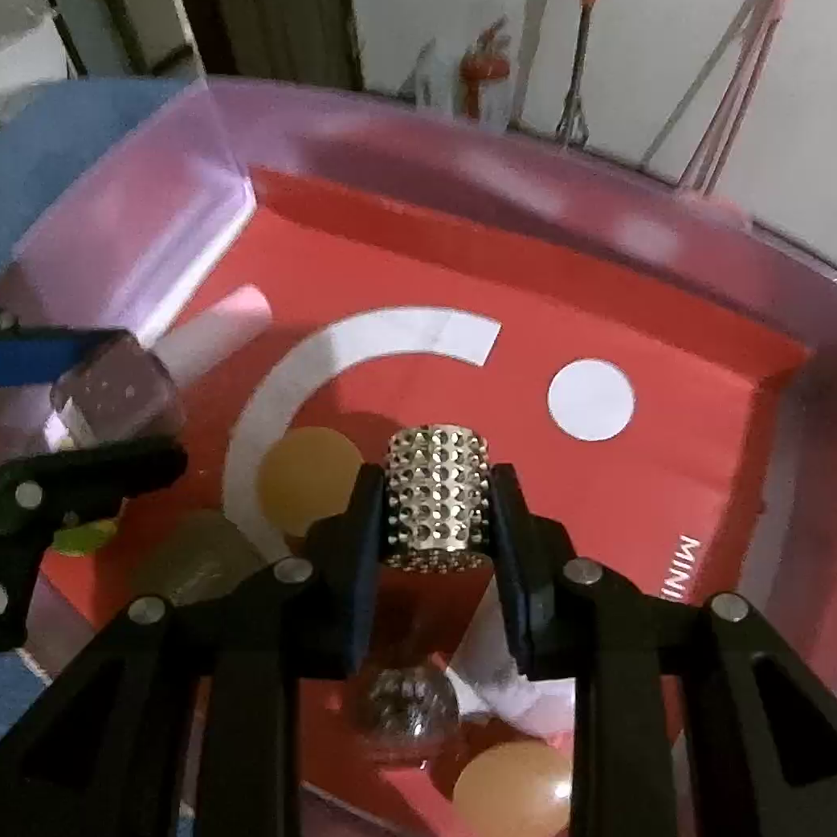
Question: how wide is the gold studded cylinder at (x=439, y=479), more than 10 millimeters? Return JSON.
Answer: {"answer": true}

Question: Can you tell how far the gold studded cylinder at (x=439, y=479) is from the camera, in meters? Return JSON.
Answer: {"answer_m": 0.107}

